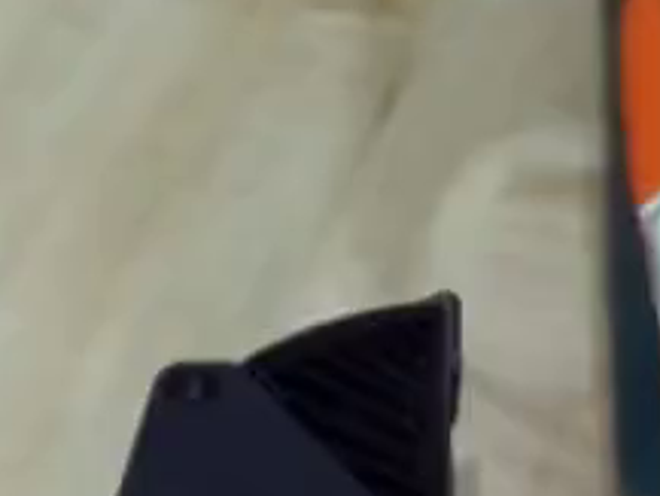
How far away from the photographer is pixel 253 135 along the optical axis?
1.204 feet

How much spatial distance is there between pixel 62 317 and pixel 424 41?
14.7cm

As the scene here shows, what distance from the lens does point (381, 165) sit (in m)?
0.350

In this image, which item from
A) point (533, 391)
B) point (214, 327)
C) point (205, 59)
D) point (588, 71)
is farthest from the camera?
point (205, 59)

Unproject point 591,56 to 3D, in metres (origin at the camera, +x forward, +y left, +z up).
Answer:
(0.358, -0.087, 0.064)

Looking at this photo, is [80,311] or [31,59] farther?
[31,59]

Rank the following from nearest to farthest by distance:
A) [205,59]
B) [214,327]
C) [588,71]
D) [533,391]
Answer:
[533,391] → [214,327] → [588,71] → [205,59]

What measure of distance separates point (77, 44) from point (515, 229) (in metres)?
0.177

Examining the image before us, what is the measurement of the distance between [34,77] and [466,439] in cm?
20.5

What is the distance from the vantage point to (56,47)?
40.6cm

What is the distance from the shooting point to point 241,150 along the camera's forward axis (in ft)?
1.197

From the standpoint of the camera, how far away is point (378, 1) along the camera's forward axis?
389 millimetres

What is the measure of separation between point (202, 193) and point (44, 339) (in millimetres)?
64

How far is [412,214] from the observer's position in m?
0.338

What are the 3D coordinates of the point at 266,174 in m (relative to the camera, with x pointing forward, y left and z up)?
(0.358, 0.020, 0.023)

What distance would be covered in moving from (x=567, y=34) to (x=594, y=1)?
0.018 meters

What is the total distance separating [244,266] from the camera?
13.41 inches

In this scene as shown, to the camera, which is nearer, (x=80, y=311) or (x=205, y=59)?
(x=80, y=311)

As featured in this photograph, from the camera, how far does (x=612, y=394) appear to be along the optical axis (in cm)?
29.0

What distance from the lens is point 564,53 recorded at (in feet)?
1.182

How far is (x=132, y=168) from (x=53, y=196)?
1.04 inches

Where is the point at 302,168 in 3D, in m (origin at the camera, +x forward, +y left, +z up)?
(0.355, 0.008, 0.025)
